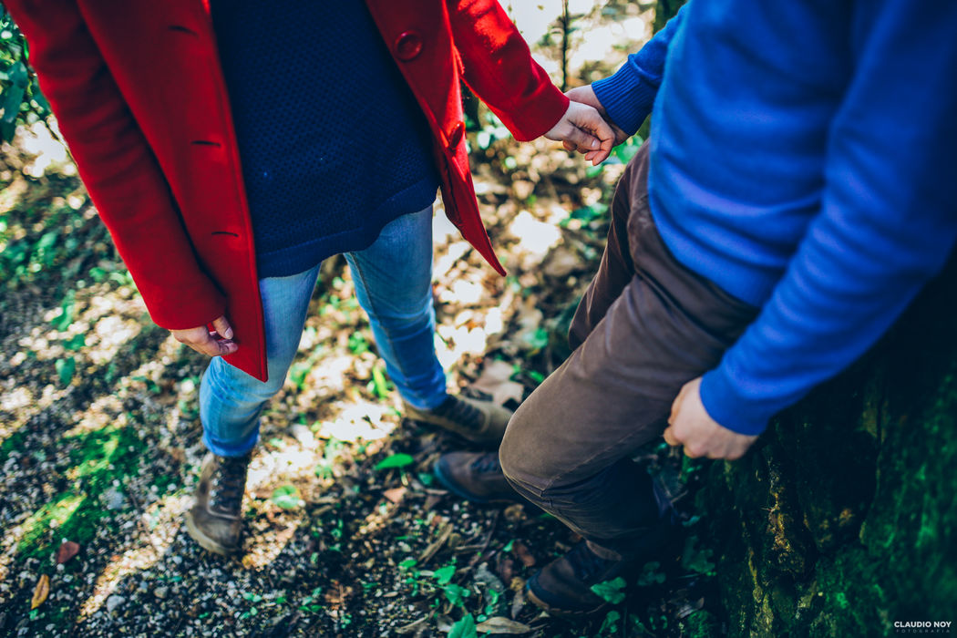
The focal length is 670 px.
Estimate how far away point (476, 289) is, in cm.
196.0
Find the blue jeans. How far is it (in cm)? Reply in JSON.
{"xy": [388, 323], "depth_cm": 136.9}
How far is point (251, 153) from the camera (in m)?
0.957
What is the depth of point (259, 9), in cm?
89.5
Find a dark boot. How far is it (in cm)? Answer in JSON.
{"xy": [592, 571], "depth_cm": 124.3}
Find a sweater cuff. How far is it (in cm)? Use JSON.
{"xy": [626, 97], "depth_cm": 114.5}
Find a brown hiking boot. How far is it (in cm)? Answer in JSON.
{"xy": [466, 419], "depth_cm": 157.3}
